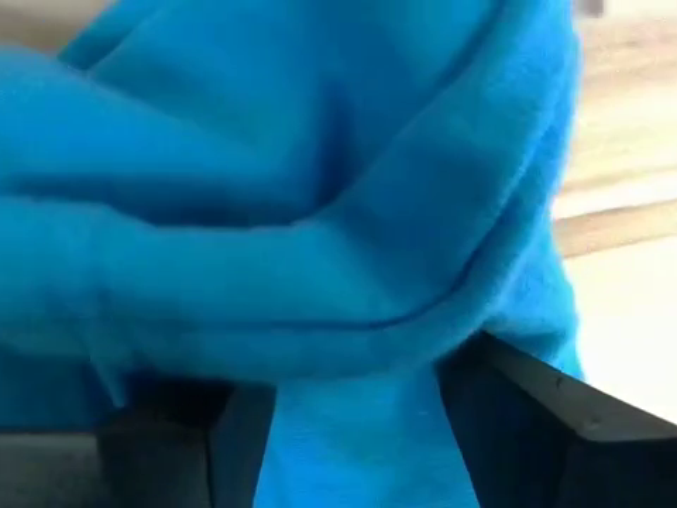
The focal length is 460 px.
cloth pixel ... (x=351, y=424)
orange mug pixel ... no orange mug visible
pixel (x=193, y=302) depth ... 7.3 cm
